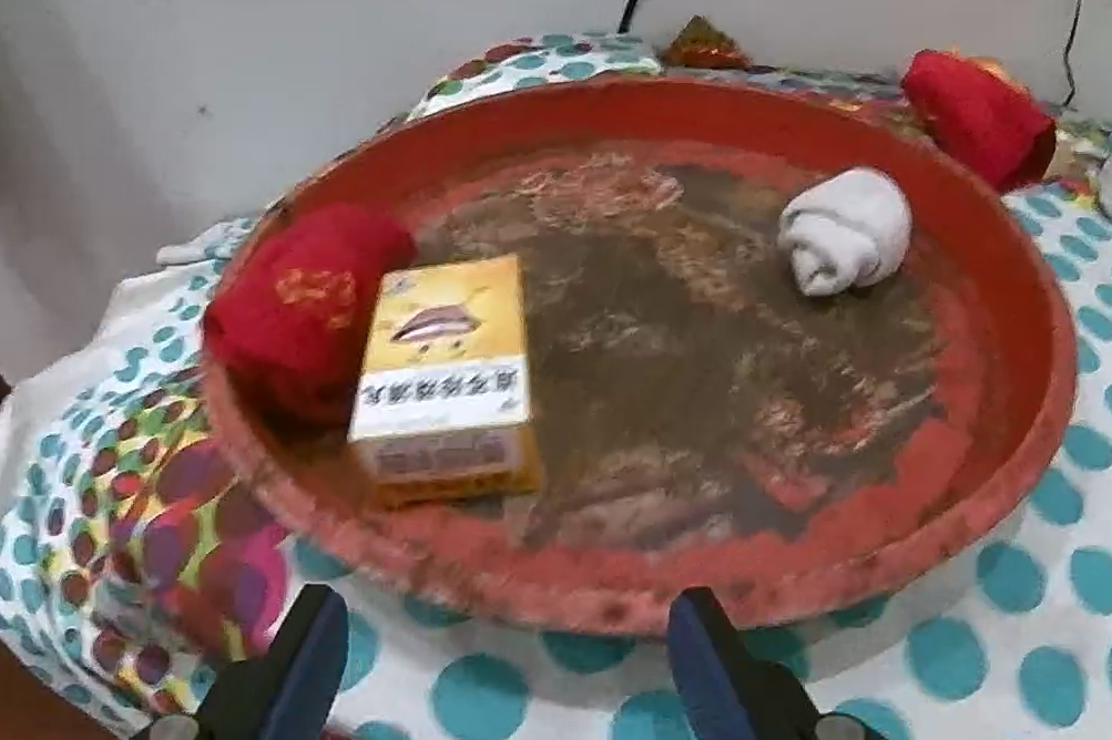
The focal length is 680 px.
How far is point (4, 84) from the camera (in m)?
0.659
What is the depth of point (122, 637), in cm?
33.3
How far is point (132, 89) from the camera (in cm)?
63.3
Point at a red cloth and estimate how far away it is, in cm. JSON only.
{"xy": [292, 322], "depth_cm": 20.4}
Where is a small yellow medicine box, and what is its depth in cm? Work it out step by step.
Pixel: (446, 412)
Endpoints: (357, 389), (528, 373)
Size in the image = √((528 − 357)² + (389 − 373)²) = 172 px
Real size ≈ 5.1 cm
Distance = focal length × real size / size in the image = 680 × 5.1 / 172 = 20.2 cm
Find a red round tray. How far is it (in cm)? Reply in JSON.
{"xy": [784, 452], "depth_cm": 19.9}
